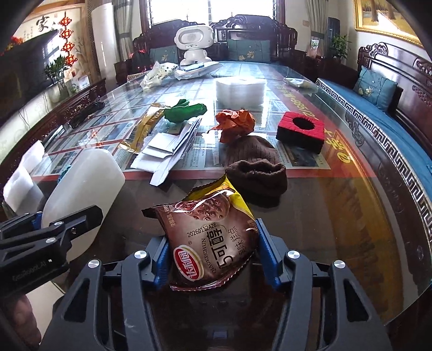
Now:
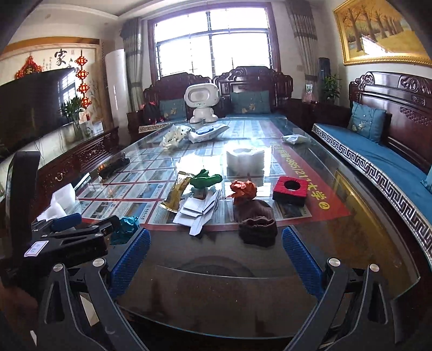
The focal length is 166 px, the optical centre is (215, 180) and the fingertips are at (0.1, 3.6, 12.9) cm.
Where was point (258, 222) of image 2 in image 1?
[257, 166]
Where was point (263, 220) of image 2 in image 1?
[265, 164]
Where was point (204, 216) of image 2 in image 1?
[174, 157]
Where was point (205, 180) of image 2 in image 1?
[182, 111]
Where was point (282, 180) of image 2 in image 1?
[289, 116]
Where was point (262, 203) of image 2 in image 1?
[262, 142]
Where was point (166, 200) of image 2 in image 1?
[128, 139]
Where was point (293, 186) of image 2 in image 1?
[305, 125]
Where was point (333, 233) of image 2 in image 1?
[360, 198]
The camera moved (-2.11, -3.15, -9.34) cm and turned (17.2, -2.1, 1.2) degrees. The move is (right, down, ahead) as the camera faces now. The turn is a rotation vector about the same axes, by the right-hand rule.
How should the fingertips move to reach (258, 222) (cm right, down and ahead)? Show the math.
Same point in image 1: (257, 166)
Lens distortion: small
With the camera's turn undone = (257, 166) rotated by (-17.2, 2.1, -1.2) degrees = (265, 216)
Parallax in x = 265 − 258 = 7 px, too small to triangulate
Depth ≈ 23.7 cm
Right of the camera ≈ 6.5 cm
Down from the camera ≈ 6.2 cm
From the fingertips = (right, down, depth) − fingertips = (6.5, 6.2, 23.7) − (0.1, 3.6, 12.9) = (6.4, 2.6, 10.8) cm
Between the fingers? no
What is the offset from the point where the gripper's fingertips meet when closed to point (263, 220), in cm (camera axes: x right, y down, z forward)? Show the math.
Same point in image 1: (265, 164)
Lens distortion: too large to triangulate
Depth ≈ 23.6 cm
Right of the camera ≈ 7.2 cm
Down from the camera ≈ 5.9 cm
From the fingertips = (right, down, depth) − fingertips = (7.2, 5.9, 23.6) − (0.1, 3.6, 12.9) = (7.1, 2.3, 10.7) cm
Between the fingers? no
